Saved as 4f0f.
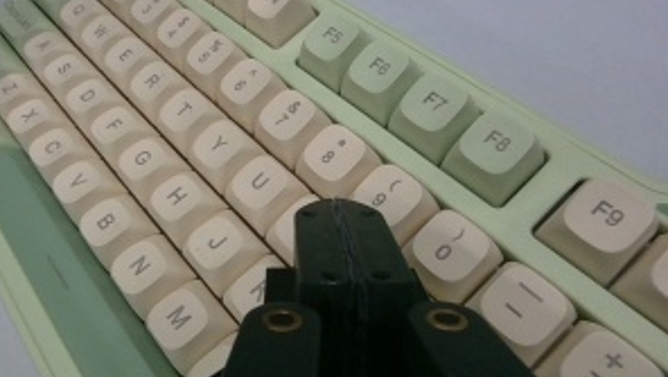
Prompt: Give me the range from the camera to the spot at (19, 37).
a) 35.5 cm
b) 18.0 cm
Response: b

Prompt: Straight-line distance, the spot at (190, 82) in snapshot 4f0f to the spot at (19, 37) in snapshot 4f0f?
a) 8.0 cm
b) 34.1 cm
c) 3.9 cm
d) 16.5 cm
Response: a

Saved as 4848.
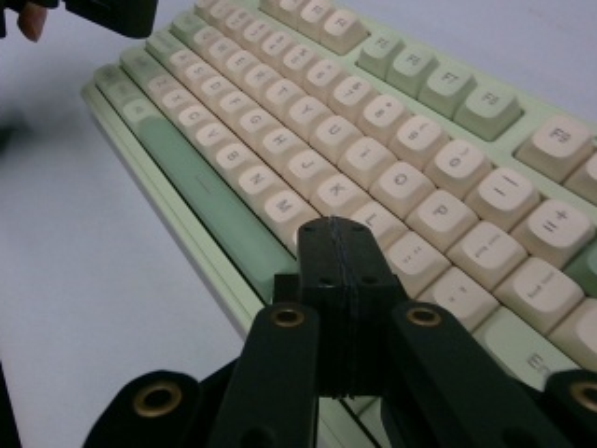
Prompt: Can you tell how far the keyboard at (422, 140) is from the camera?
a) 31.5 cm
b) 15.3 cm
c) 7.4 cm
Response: b

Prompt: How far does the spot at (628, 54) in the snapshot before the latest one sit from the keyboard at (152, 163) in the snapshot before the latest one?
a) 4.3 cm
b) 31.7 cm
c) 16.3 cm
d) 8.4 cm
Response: c

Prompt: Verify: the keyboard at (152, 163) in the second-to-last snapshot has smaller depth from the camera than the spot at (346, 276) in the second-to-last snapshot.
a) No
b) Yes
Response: a

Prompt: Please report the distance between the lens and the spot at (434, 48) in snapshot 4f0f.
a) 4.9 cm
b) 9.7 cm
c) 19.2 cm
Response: c

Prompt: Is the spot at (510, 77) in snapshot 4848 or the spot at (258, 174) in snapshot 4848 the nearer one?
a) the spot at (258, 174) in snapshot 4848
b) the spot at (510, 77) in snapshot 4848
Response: a

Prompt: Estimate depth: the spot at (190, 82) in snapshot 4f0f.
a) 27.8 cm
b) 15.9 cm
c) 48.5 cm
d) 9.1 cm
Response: b

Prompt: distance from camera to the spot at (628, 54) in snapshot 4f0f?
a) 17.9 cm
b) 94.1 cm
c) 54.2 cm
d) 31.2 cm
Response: a

